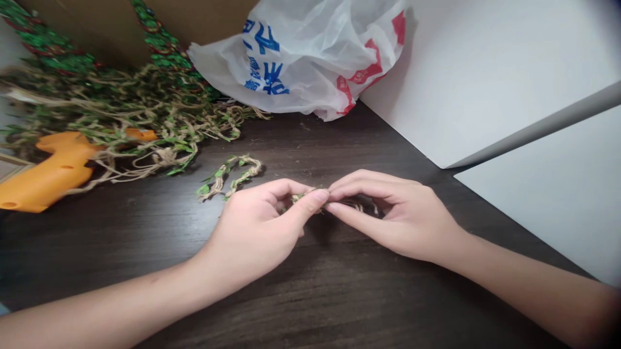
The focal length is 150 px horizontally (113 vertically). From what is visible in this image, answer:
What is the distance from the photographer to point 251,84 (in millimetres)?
241

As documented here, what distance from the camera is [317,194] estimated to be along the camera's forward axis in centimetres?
14.6

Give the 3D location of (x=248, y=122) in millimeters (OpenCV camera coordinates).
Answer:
(-114, -140, 310)

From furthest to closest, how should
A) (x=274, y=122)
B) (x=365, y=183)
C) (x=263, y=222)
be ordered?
(x=274, y=122) → (x=365, y=183) → (x=263, y=222)

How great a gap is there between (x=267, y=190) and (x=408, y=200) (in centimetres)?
11.5

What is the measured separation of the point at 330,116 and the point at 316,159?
13.9 centimetres

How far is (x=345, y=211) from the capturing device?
14.9 centimetres

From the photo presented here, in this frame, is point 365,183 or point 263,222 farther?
point 365,183

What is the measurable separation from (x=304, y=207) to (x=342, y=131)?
0.797ft

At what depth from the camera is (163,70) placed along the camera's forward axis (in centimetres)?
26.9

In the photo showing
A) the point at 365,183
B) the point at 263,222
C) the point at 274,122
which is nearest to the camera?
the point at 263,222

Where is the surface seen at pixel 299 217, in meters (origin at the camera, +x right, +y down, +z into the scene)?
(-0.005, 0.046, 0.130)

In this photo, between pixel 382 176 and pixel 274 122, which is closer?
pixel 382 176

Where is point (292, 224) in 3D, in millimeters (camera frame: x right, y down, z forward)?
(-10, 52, 123)

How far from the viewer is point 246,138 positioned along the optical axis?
28.0 centimetres

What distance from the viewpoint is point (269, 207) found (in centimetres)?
13.1

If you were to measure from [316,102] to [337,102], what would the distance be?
0.04m

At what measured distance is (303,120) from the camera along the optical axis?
1.054 ft

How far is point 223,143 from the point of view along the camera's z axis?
0.887ft

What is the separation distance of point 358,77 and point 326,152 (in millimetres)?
163

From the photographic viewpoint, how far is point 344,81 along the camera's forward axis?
28.0 centimetres

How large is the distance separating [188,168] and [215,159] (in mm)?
41
